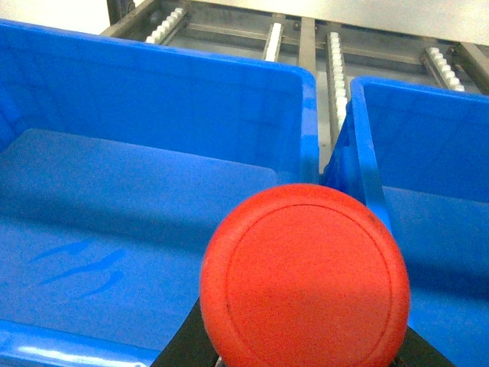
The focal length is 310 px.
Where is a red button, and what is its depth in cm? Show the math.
Position in the image: (306, 278)
Edges: (200, 275), (407, 275)
Size in the image = 407 - 200 = 207 px
True size ~ 4.4 cm
Depth = focal length * true size / size in the image = 310 * 4.4 / 207 = 6.6 cm
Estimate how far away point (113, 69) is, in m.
0.367
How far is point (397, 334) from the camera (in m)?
0.062
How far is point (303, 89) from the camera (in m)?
0.317
